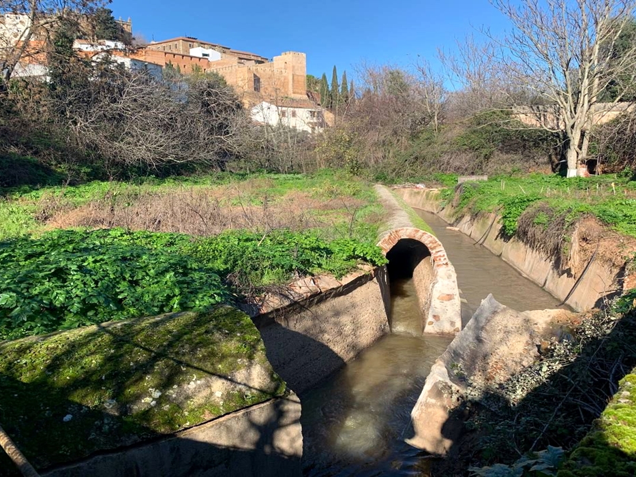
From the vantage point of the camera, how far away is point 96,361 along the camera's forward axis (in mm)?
3555

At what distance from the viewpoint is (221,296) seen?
5.48 m

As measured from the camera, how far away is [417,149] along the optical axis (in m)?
32.9

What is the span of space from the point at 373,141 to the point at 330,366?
1074 inches

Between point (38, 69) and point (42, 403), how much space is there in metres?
22.8

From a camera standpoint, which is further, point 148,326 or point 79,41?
point 79,41

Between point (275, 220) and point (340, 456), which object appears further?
point (275, 220)

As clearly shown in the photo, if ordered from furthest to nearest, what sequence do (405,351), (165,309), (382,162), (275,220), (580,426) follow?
(382,162) > (275,220) > (405,351) > (165,309) > (580,426)

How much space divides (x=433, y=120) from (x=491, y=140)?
5.91m

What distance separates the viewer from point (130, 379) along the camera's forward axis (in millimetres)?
3491

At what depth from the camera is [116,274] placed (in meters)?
5.40

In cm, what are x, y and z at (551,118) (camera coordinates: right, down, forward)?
(1444, -744, 2954)

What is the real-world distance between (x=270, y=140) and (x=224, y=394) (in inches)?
1079

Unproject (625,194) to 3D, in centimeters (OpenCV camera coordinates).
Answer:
(1039, -149, 1625)

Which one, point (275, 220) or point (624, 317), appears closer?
point (624, 317)

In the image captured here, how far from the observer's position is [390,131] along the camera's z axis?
34.9 meters

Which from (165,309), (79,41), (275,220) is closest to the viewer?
(165,309)

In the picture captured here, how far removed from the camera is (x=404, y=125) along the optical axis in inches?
1442

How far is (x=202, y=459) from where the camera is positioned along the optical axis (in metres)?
3.40

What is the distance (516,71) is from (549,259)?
16.8m

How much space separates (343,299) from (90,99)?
61.2ft

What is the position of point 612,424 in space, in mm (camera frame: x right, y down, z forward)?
(1352, 857, 2206)

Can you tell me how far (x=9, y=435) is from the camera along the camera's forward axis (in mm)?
2835
